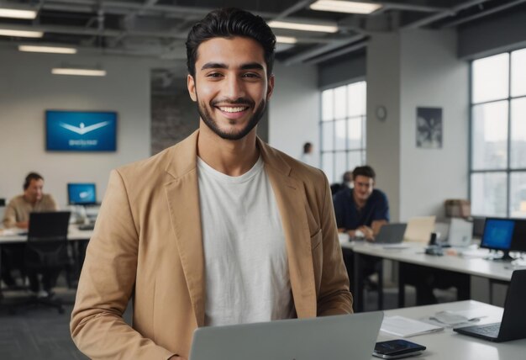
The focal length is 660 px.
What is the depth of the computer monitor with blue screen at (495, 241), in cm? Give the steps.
Opposite edges: (502, 218), (502, 259)
Physical size: about 34.3 cm
Apparent size = 259 - 218 = 41 px
Depth = focal length * physical size / apparent size = 660 * 34.3 / 41 = 552.1 cm
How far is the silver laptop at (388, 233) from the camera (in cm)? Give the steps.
Opposite edges: (375, 235), (404, 235)
Physical size: about 28.1 cm
Apparent size = 404 - 375 = 29 px
Depth = focal length * physical size / apparent size = 660 * 28.1 / 29 = 639.5 cm
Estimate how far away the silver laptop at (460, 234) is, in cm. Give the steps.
Opposite edges: (460, 218), (460, 246)
Physical size: about 27.4 cm
Apparent size = 246 - 218 = 28 px
Depth = focal length * physical size / apparent size = 660 * 27.4 / 28 = 645.9 cm
